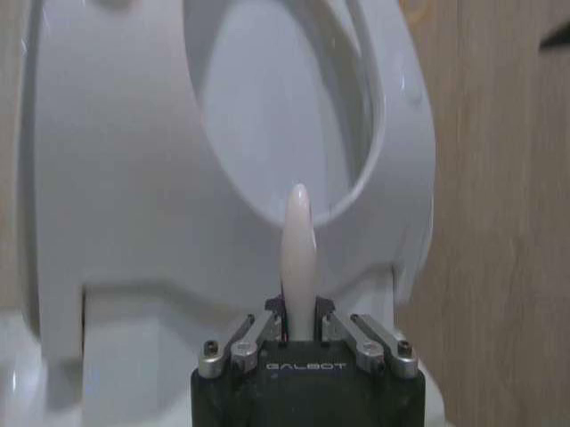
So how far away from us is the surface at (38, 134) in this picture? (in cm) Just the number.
18.0
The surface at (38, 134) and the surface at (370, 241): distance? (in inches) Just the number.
11.3
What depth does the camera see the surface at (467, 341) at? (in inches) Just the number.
25.3
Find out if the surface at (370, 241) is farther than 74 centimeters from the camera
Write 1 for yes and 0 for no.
0
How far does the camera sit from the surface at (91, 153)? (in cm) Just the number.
19.3
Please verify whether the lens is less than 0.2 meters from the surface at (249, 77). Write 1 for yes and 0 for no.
0
